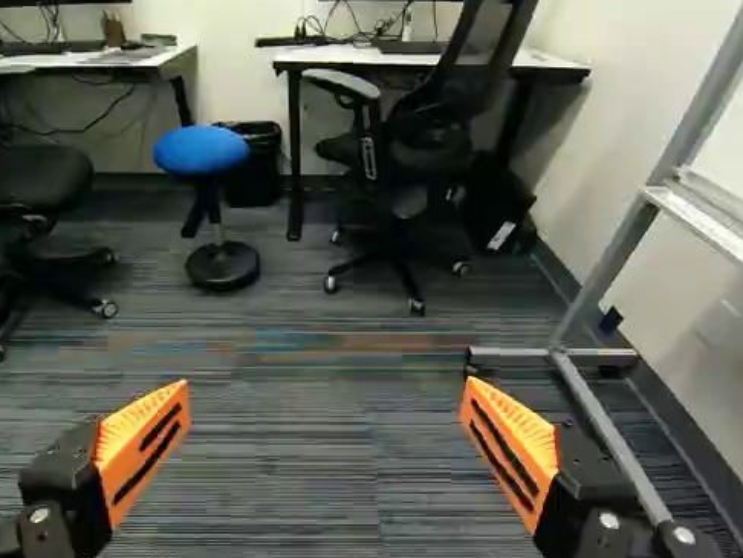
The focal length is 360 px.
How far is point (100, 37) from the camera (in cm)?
170.0
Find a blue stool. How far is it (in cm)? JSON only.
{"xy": [197, 153], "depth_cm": 114.6}
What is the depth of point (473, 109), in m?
1.102
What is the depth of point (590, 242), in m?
1.391
